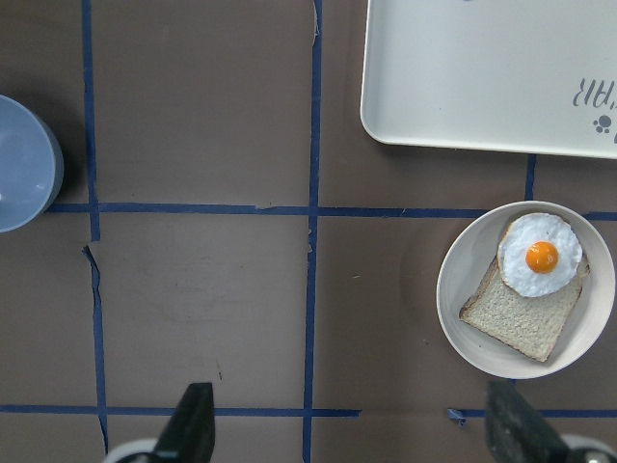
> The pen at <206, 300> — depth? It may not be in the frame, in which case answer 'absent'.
absent
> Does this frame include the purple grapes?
No.
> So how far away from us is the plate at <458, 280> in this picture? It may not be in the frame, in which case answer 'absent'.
50.0 cm.
